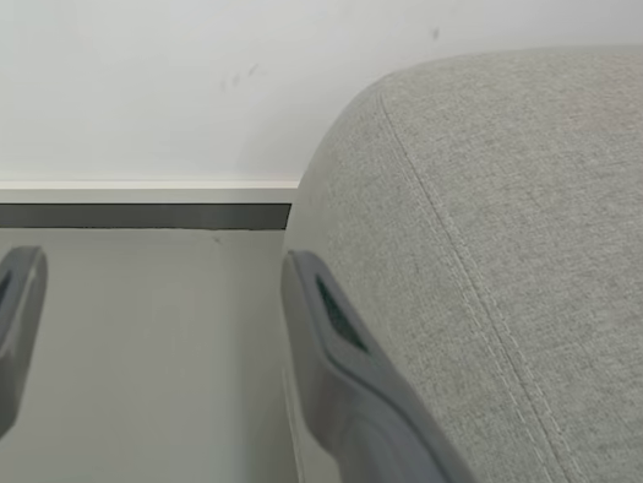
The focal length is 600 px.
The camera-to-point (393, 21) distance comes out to 60.8 centimeters.
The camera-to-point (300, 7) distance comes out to 58.2 centimeters.
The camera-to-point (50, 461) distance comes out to 48.7 centimeters.
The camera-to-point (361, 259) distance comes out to 31.3 centimeters.
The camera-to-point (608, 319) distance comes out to 23.1 centimeters.
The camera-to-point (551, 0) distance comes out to 62.2 centimeters.
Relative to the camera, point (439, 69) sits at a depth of 38.3 centimeters.
